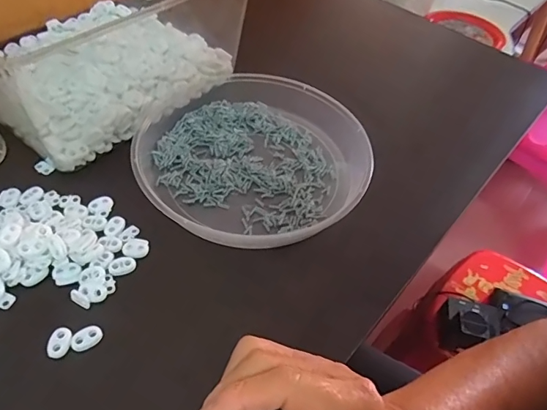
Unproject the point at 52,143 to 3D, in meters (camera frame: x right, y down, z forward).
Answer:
(-0.219, -0.061, 0.435)

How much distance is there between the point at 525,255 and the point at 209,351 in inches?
60.56

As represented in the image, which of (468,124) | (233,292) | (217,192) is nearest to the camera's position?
(233,292)

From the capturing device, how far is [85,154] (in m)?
0.445

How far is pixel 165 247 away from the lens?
0.394 m

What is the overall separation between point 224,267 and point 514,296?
574mm

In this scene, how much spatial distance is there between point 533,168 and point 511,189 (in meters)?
0.495

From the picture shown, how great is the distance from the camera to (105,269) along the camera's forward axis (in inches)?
14.66

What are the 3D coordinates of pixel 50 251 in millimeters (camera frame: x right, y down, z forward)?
(-189, 39, 373)

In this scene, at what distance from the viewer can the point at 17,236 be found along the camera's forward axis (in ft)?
1.219

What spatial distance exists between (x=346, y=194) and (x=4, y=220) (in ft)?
1.063

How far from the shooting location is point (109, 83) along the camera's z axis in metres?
0.470

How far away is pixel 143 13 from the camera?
387mm

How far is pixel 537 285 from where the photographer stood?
778mm

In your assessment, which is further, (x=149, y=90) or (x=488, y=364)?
(x=149, y=90)

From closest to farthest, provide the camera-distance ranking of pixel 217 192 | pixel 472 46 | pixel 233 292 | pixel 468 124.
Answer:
pixel 233 292 < pixel 217 192 < pixel 468 124 < pixel 472 46

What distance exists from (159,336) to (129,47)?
1.111 ft

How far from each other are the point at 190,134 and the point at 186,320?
211 millimetres

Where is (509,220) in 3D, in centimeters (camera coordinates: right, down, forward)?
(83.6, 5.6, 156.7)

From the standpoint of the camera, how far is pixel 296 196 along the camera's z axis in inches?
17.61

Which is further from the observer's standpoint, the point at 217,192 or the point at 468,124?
the point at 468,124

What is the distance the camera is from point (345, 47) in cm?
81.6

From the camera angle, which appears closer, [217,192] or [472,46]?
[217,192]
